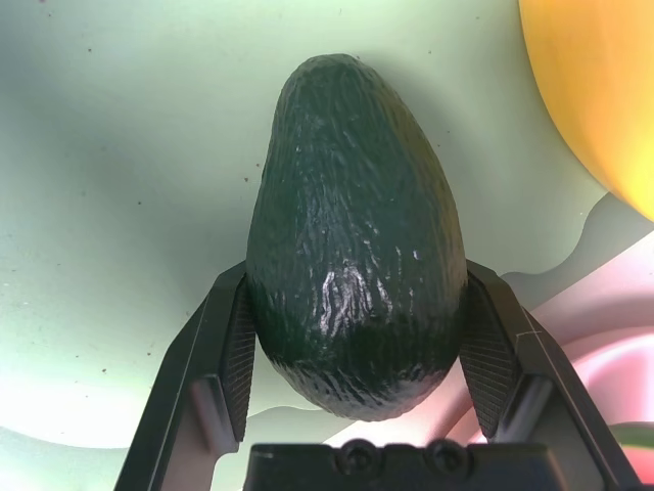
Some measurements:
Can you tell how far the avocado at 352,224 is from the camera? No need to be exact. About 86 mm
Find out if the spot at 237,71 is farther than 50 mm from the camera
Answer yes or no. Yes
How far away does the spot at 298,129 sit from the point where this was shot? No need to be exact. About 92 mm
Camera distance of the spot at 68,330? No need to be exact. About 130 mm
